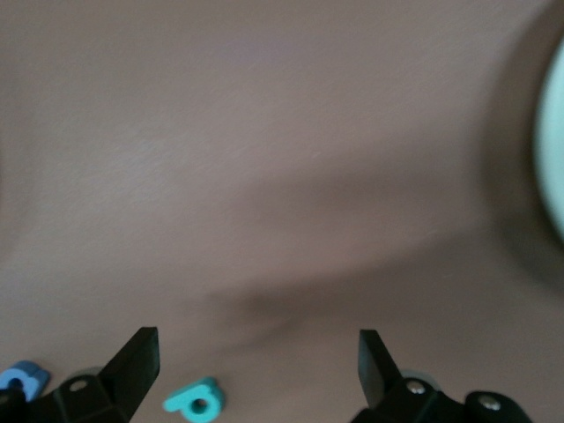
The estimated depth of the spot at (427,15) from the camera is 17.9 centimeters.
Taking depth into account, the spot at (335,310) and the spot at (309,212) are 6.1 centimeters apart.
The estimated distance from the spot at (535,233) to the spot at (510,233) is 1.3 centimeters.
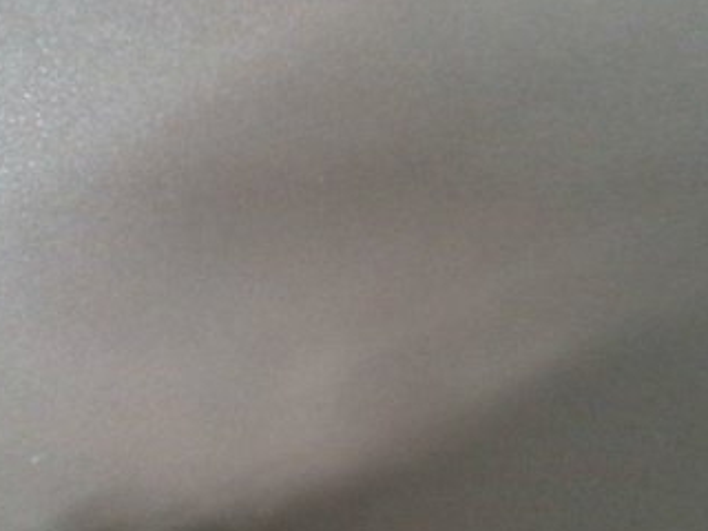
The estimated depth of the spot at (496,470) from the camera is 15.5 centimeters.
Taking depth into account, the spot at (496,470) and the spot at (578,173) are 5.3 centimeters apart.
The estimated distance from the spot at (36,242) to the spot at (332,425) is 6.1 centimeters.
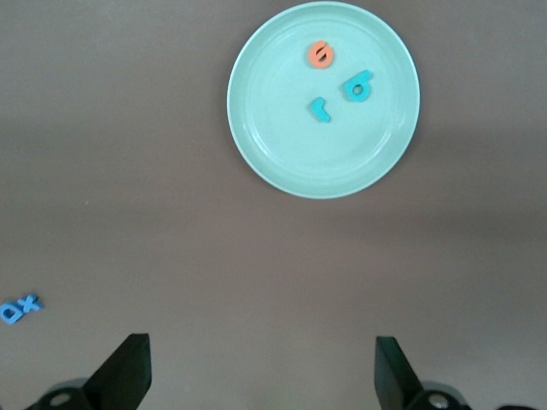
The estimated depth of the spot at (24,194) from the camera is 48.8 centimeters.
Taking depth into account, the spot at (149,392) and the spot at (162,29) are 51.4 centimeters apart.
The estimated distance from the spot at (69,331) to the spot at (372,99) is 52.1 centimeters.
